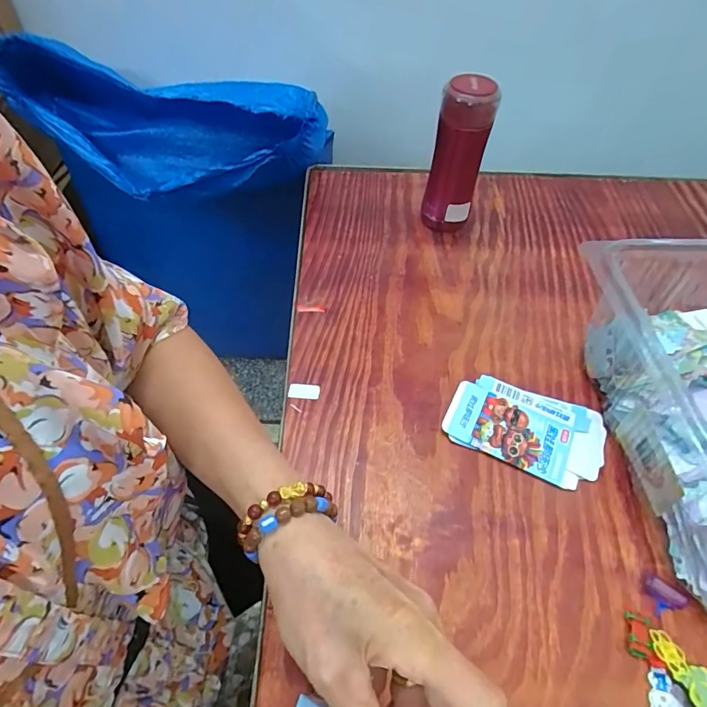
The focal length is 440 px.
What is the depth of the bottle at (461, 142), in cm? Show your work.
Edges: (476, 73), (444, 231)
Actual size ≈ 21.5 cm
Size in the image = sqrt((476 - 444)^2 + (231 - 73)^2) = 161 px
Distance = focal length * actual size / size in the image = 440 * 21.5 / 161 = 58.8 cm
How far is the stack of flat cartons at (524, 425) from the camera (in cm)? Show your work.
Edges: (453, 396), (604, 461)
Actual size ≈ 16.7 cm
Size in the image = sqrt((604 - 453)^2 + (461 - 396)^2) = 164 px
Distance = focal length * actual size / size in the image = 440 * 16.7 / 164 = 44.8 cm
